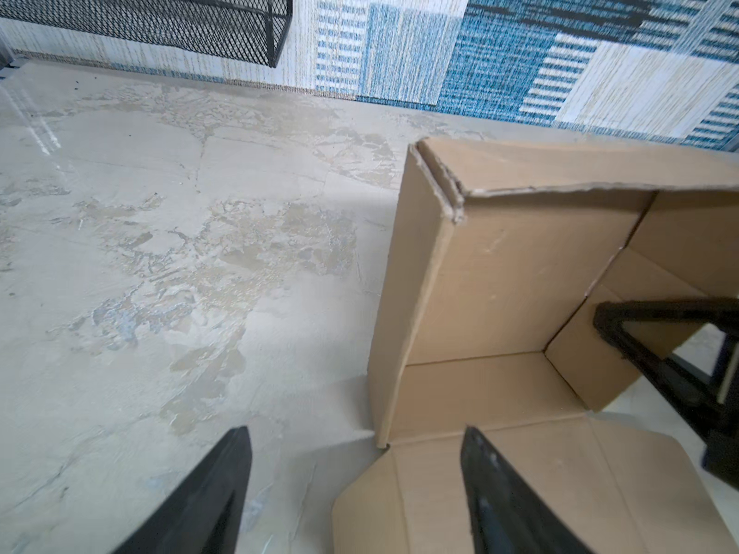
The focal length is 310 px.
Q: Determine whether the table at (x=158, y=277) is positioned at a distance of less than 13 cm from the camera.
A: No
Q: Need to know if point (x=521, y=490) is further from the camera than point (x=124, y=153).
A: No
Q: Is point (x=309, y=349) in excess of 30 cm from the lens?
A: No
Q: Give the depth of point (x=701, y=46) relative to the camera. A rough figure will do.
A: 48 cm
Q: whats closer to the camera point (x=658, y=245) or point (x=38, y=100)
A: Point (x=658, y=245)
